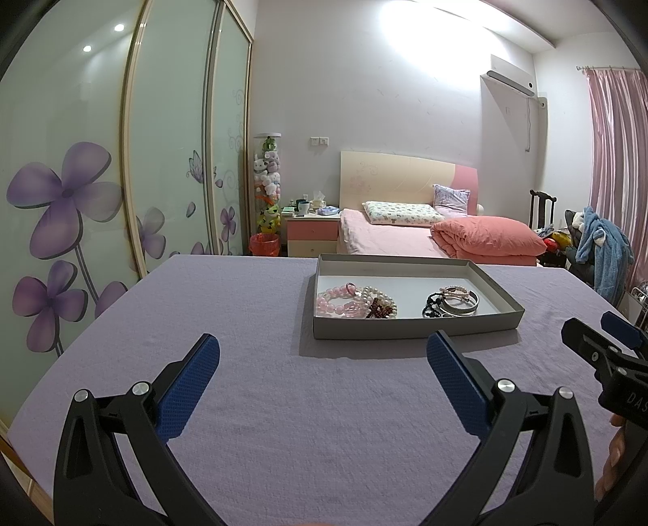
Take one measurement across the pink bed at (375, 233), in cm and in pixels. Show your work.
Actual size ~ 68.1 cm
Edges: (340, 230), (431, 238)
Apparent size = sqrt((431 - 340)**2 + (238 - 230)**2) = 91 px
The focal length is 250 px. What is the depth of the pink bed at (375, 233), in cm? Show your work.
Depth = focal length * actual size / apparent size = 250 * 68.1 / 91 = 187.1 cm
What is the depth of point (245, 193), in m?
2.213
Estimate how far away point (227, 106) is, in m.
1.512
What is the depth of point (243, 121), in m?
1.907
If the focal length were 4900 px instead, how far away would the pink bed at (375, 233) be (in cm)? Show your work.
Depth = focal length * actual size / apparent size = 4900 * 68.1 / 91 = 3666.9 cm
